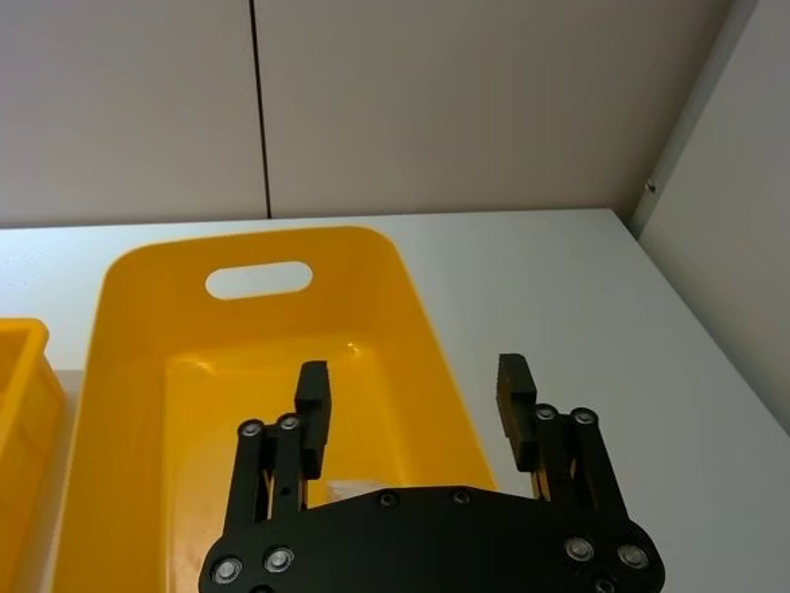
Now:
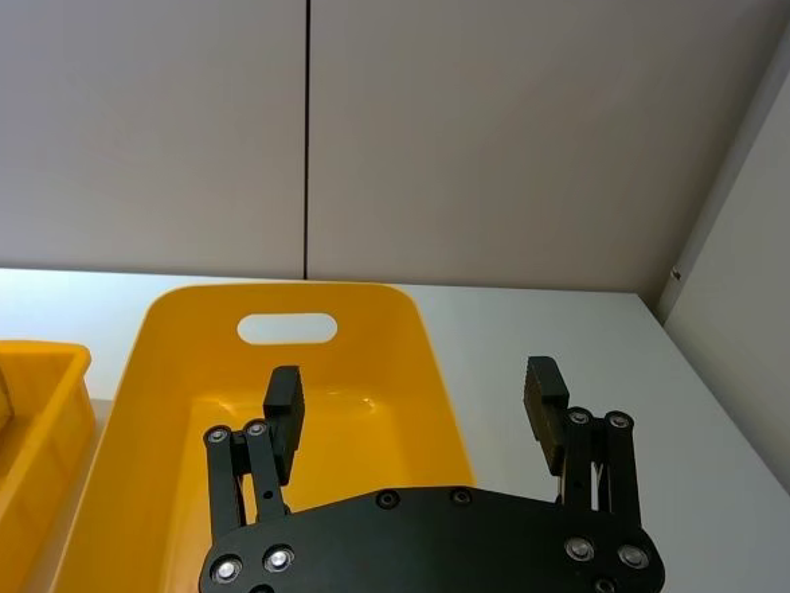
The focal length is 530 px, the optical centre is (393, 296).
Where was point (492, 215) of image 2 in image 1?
[463, 137]
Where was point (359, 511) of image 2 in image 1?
on the gripper
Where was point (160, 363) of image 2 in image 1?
[127, 332]
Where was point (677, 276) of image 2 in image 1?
[652, 189]
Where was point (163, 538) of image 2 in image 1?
[156, 510]
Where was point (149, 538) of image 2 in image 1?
[143, 514]
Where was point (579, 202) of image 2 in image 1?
[554, 117]
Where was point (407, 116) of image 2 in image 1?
[368, 31]
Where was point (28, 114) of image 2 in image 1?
out of view
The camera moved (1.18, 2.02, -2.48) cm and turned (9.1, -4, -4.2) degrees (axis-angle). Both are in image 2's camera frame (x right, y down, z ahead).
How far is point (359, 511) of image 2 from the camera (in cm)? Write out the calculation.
Match in image 1: it moves with the camera, so can't triangulate
Estimated depth ~ 11.9 cm
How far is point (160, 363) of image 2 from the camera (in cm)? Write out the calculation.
Match in image 1: (127, 332)
Lens distortion: small
Without the rotation = (127, 332) rotated by (-9.1, 4, 4.2) degrees = (162, 397)
Disparity in y = 397 - 363 = 34 px
Pixels from centre = 397 - 296 = 101 px
Depth = (focal length * move down - pixels from centre * move ahead) / disparity = (530 * 2.02 - 101 * (-2.48)) / 34 = (1070.6 - (-250.48)) / 34 = 1321.08 / 34 = 38.9 cm
